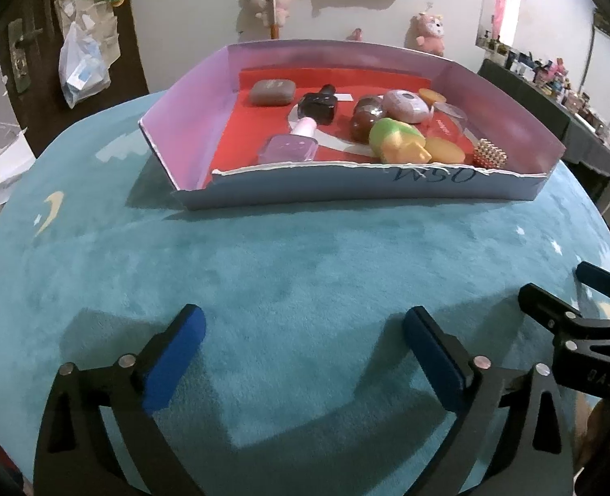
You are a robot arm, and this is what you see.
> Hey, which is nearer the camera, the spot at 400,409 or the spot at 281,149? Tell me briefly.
Pretty sure it's the spot at 400,409.
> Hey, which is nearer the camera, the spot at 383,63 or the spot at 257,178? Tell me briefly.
Pretty sure it's the spot at 257,178.
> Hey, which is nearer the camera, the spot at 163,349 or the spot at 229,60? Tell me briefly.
Pretty sure it's the spot at 163,349.
